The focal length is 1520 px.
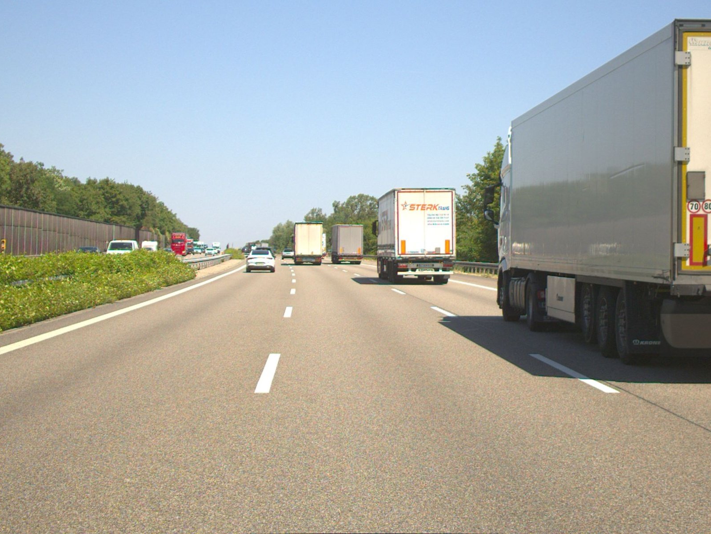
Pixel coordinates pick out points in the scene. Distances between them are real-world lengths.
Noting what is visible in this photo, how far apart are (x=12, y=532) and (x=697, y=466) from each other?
16.6ft

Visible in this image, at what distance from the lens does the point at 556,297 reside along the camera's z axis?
26.3m

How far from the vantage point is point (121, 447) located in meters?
11.7

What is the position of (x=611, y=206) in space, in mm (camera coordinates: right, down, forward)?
(3538, -835, 21046)

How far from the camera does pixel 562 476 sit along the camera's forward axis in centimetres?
1028

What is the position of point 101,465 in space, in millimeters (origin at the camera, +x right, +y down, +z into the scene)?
(-1789, 1389, 10733)

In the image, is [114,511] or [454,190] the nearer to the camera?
[114,511]

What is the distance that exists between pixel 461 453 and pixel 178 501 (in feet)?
9.82

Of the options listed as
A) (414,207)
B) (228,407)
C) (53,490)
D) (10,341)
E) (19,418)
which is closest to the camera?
(53,490)

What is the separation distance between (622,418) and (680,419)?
51 cm

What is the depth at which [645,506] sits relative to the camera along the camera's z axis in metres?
9.17

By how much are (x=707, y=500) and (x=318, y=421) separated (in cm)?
479

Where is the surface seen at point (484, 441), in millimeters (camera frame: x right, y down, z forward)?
(1035, 1386, 12220)

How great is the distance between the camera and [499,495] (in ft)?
31.5

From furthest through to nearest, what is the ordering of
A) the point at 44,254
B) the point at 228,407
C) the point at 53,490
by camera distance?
1. the point at 44,254
2. the point at 228,407
3. the point at 53,490

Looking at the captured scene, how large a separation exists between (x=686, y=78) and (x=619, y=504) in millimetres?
8187

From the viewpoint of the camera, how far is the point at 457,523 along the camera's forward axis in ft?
28.3

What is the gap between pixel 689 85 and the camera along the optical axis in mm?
16568

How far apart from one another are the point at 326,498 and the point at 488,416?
16.2 ft

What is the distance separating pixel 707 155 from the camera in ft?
51.8

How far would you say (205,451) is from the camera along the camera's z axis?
37.9 ft

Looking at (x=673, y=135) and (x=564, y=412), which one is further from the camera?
(x=673, y=135)

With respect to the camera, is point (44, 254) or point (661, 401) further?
point (44, 254)
